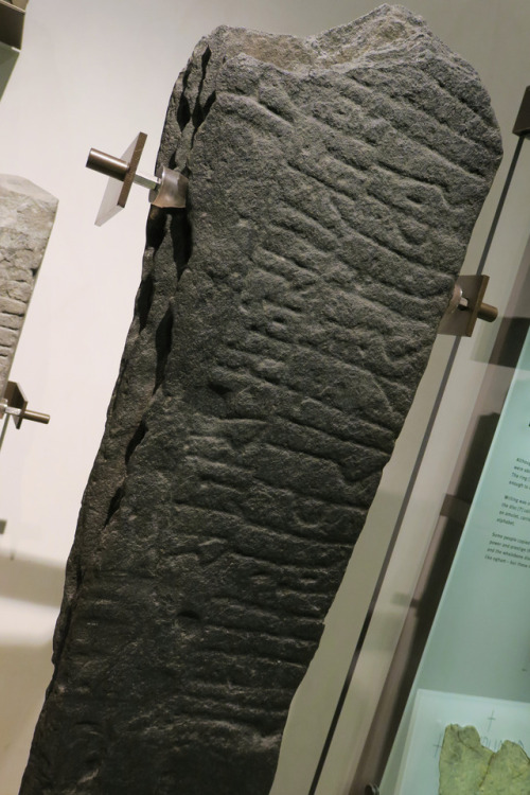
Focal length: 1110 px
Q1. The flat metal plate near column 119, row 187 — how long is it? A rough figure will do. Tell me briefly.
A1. It comes to about 10 cm.

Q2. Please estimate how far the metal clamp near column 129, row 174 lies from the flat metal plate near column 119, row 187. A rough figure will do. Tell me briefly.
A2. Best guess: 3 cm.

